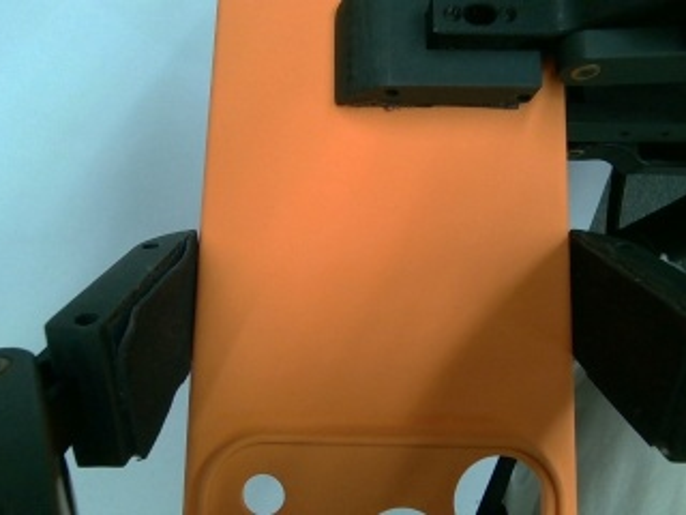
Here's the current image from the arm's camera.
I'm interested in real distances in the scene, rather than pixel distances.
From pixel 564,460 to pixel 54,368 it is 8.2 centimeters.
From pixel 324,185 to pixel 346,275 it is 1.8 centimeters.
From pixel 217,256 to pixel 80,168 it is 13.8 centimeters.
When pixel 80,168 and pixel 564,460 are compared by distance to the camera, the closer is pixel 564,460.
